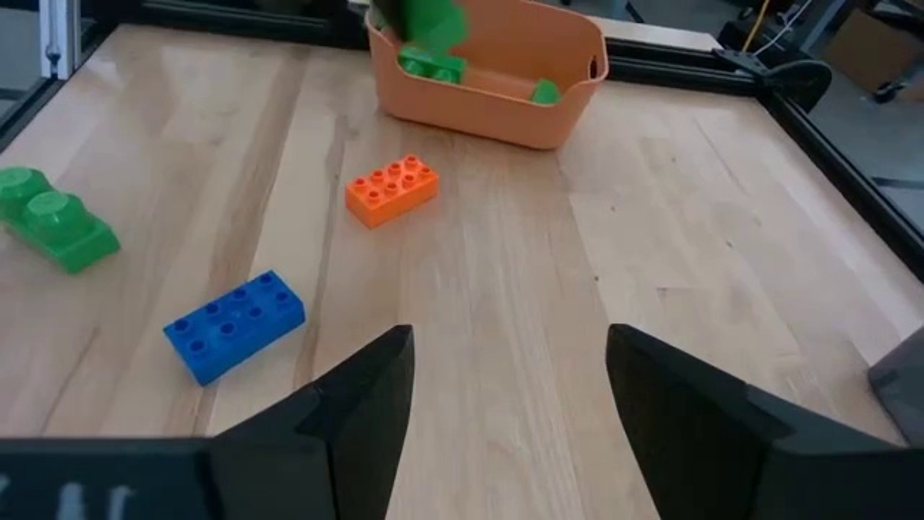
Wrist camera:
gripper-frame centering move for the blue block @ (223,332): left 137 millimetres, down 63 millimetres
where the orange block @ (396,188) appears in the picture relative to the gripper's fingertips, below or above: above
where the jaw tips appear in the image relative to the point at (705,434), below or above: above
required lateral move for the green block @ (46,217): left
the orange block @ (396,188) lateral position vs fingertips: left 60 millimetres
